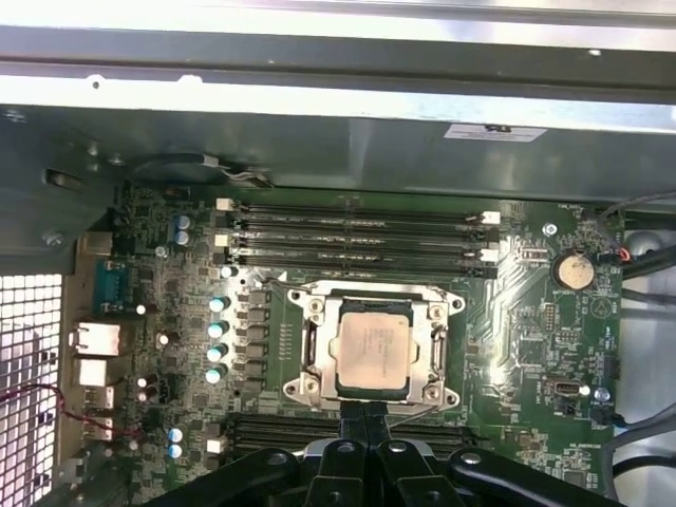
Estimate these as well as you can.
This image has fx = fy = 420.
the cover at pixel <435, 354> camera distance	24 centimetres
camera depth of point <106, 45>	10 centimetres
farthest of point <433, 345> and point <44, 82>	point <433, 345>
